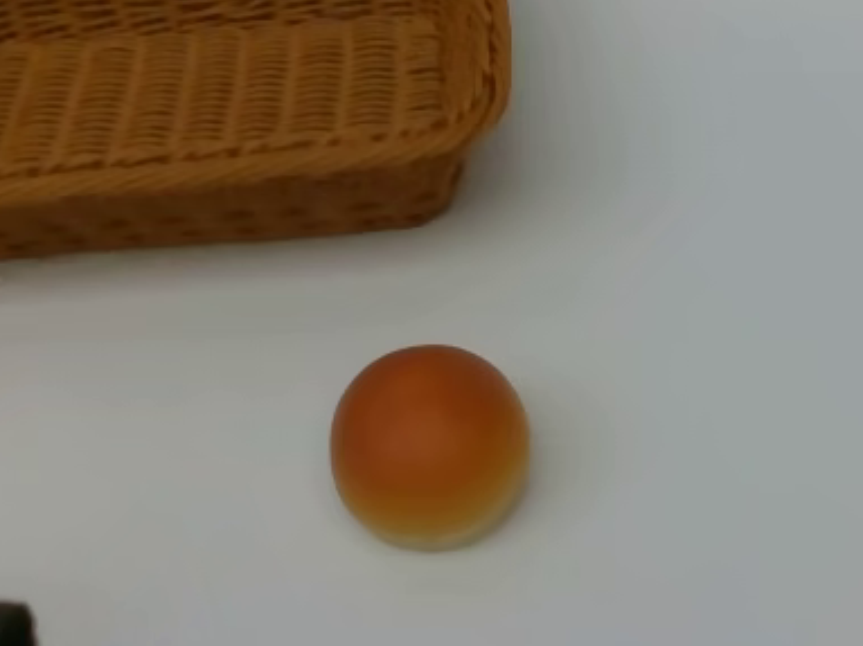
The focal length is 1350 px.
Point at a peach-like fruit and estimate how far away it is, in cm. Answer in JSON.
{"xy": [429, 446], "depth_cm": 41.6}
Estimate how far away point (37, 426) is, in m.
0.496
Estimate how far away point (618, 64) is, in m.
0.600
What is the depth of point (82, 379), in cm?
50.9
